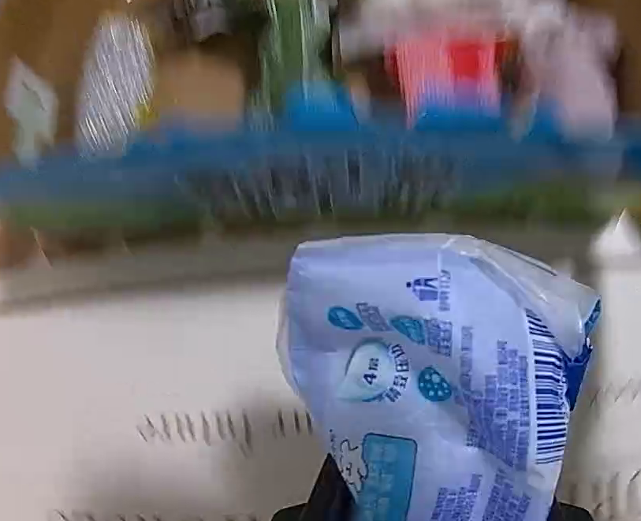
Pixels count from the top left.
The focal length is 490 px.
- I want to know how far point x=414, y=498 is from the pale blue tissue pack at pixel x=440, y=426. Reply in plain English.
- It's about 1.5cm.
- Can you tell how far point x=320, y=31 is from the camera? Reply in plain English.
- Its depth is about 25.5cm.
